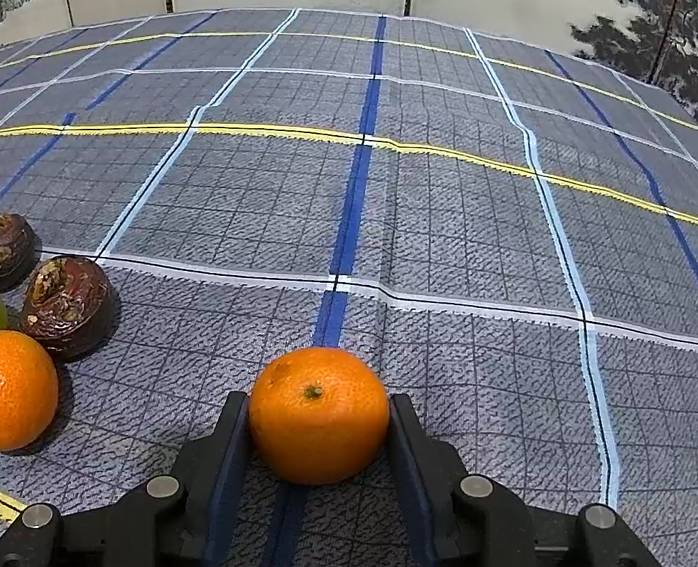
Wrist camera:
Estimate the camera's range to the point at (531, 463).
Estimated at 11.9 cm.
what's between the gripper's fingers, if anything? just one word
mandarin
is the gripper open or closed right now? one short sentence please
it's closed around an object.
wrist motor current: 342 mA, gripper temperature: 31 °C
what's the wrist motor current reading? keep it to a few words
it's 342 mA
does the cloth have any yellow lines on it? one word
yes
